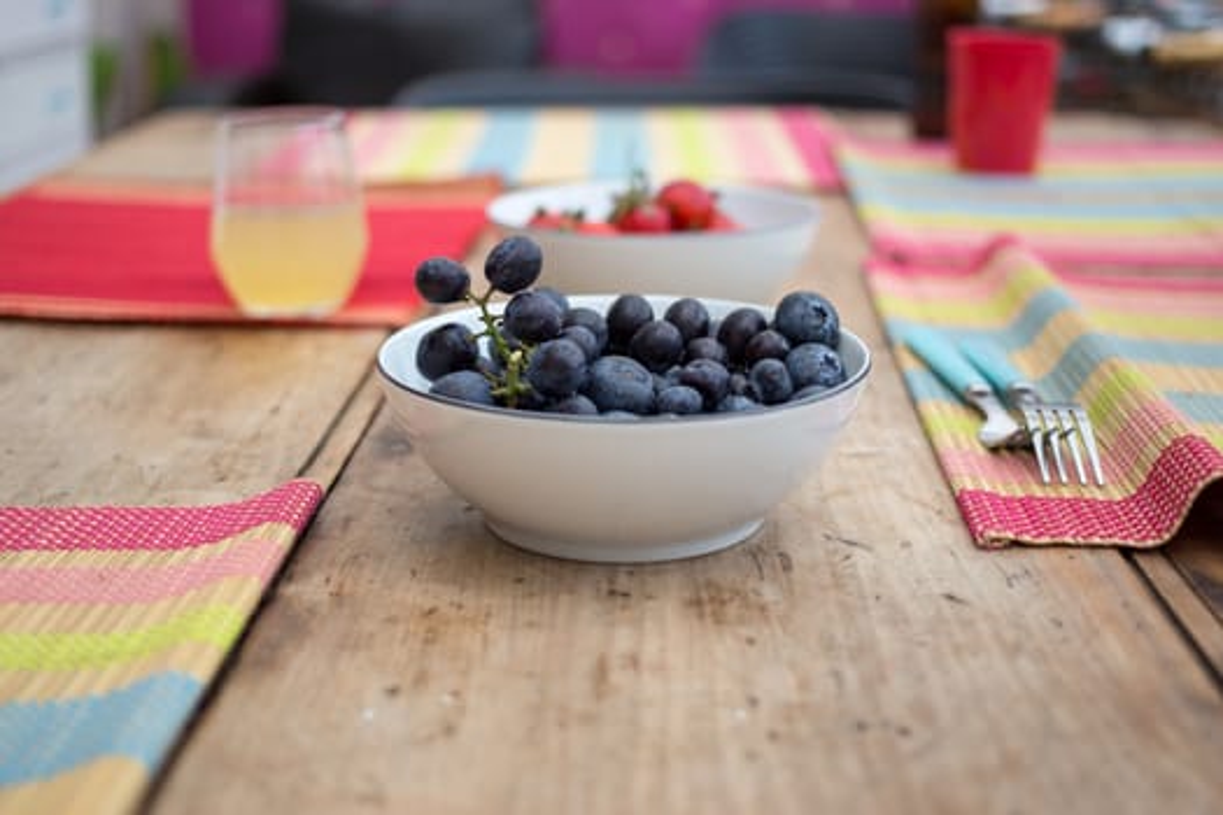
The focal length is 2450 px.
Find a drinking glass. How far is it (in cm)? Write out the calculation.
Pixel: (287, 213)
Endpoints: (280, 108), (294, 315)
Size in the image = sqrt((294 - 280)^2 + (315 - 108)^2) = 207 px
Real size ≈ 10.0 cm
Distance from the camera = focal length * real size / size in the image = 2450 * 10.0 / 207 = 118.4 cm
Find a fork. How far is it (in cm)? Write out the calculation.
Pixel: (1042, 417)
Endpoints: (972, 341), (1103, 485)
Size in the image = sqrt((1103 - 972)^2 + (485 - 341)^2) = 195 px
Real size ≈ 7.8 cm
Distance from the camera = focal length * real size / size in the image = 2450 * 7.8 / 195 = 98.0 cm
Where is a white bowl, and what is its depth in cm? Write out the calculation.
Pixel: (616, 459)
Endpoints: (411, 441), (811, 469)
Size in the image = sqrt((811 - 411)^2 + (469 - 441)^2) = 401 px
Real size ≈ 13.9 cm
Distance from the camera = focal length * real size / size in the image = 2450 * 13.9 / 401 = 84.9 cm
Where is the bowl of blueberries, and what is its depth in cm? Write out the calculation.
Pixel: (616, 408)
Endpoints: (383, 385), (844, 427)
Size in the image = sqrt((844 - 383)^2 + (427 - 385)^2) = 463 px
Real size ≈ 16.2 cm
Distance from the camera = focal length * real size / size in the image = 2450 * 16.2 / 463 = 85.7 cm
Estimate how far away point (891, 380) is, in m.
1.09
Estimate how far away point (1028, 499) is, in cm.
92.8
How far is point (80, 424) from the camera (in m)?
1.02
